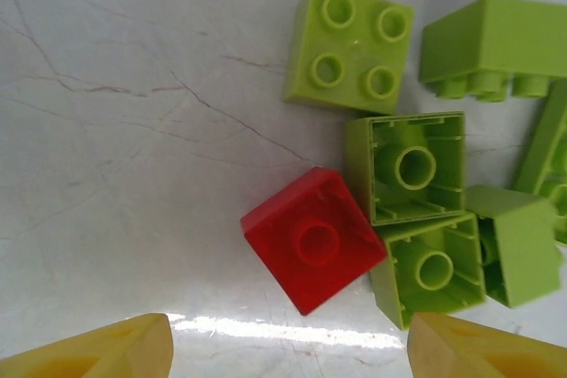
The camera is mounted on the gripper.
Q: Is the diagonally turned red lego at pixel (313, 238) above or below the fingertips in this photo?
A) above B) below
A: A
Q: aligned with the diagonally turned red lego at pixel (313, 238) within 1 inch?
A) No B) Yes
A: B
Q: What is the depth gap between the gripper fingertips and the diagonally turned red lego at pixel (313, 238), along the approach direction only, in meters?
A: 0.024 meters
